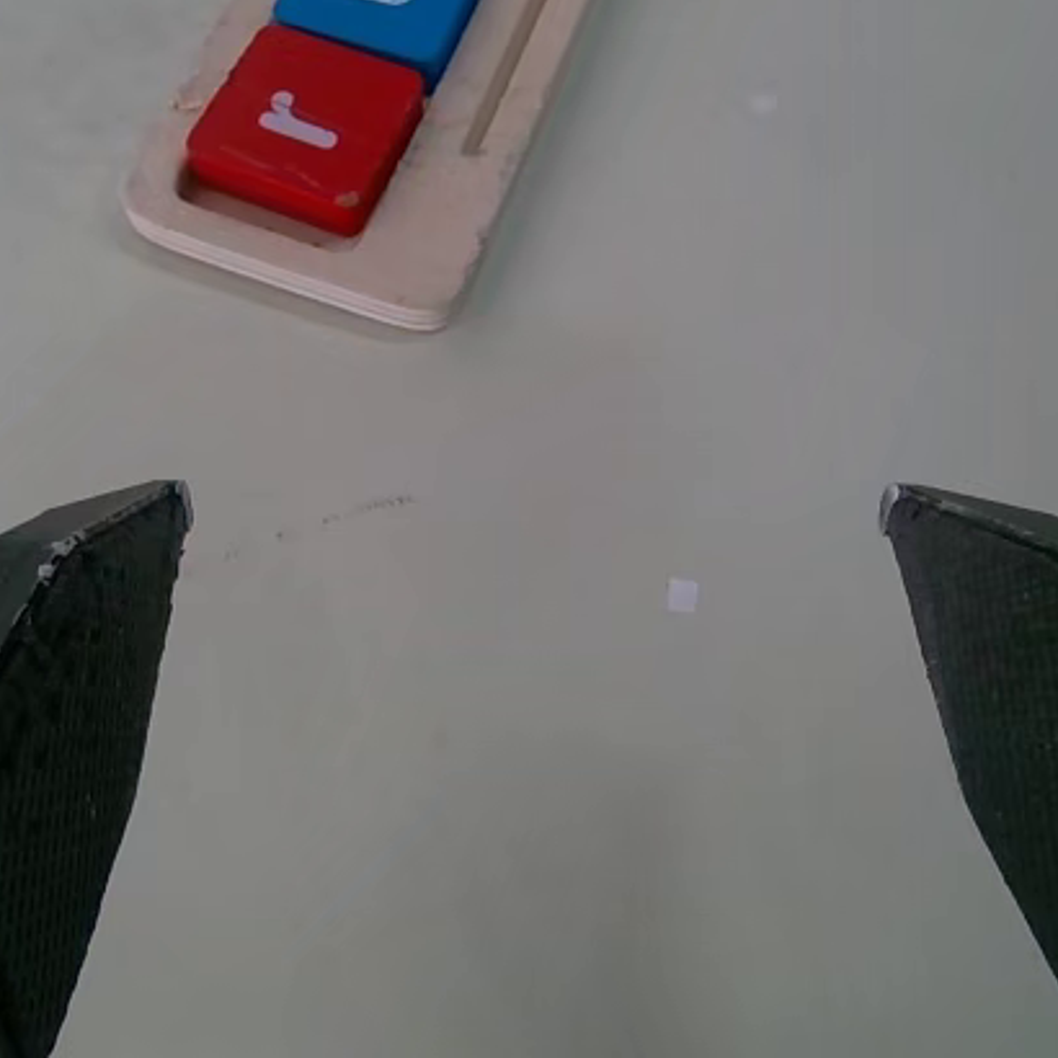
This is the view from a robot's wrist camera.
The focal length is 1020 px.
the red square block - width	3 centimeters
